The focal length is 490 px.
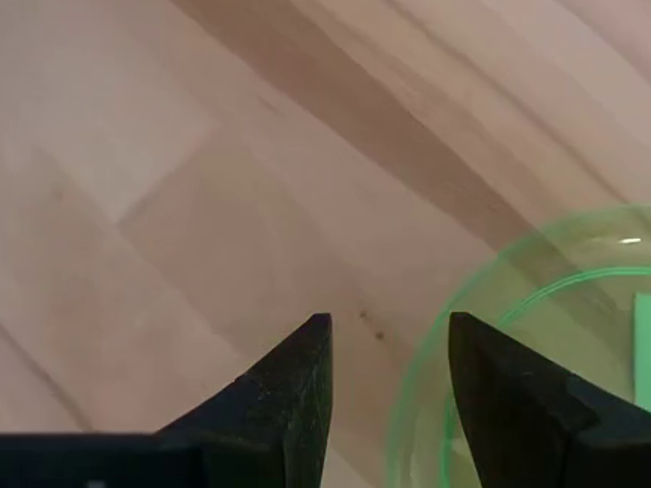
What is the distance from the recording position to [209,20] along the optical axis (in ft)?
0.545

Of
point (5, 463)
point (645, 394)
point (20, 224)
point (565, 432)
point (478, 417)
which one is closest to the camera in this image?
point (5, 463)

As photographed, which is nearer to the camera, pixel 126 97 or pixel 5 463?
pixel 5 463

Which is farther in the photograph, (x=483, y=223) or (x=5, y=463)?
(x=483, y=223)

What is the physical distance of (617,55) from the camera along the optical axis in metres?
0.157

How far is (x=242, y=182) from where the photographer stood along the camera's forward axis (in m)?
0.158

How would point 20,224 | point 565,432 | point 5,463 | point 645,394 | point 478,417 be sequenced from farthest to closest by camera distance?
point 20,224 → point 645,394 → point 478,417 → point 565,432 → point 5,463

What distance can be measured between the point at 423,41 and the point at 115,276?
0.415 feet

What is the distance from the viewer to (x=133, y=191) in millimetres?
159

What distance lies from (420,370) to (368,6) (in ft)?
0.399

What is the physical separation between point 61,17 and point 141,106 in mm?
43

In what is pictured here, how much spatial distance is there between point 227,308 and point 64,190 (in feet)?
0.217

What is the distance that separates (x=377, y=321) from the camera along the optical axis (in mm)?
150

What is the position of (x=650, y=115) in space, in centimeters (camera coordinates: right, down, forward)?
(10.8, -4.3, 15.4)

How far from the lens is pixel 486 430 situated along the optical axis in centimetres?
8.3

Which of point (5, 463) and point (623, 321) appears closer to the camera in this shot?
point (5, 463)

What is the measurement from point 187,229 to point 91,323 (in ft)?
0.136

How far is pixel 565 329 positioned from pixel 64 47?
0.188m

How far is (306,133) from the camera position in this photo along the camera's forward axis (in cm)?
15.9

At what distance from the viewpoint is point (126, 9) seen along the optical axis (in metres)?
0.168

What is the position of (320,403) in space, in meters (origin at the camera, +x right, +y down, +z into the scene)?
(-0.001, 0.027, 0.083)

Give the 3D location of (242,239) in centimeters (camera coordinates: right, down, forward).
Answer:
(-2.6, -0.1, 15.5)

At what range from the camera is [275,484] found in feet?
0.179
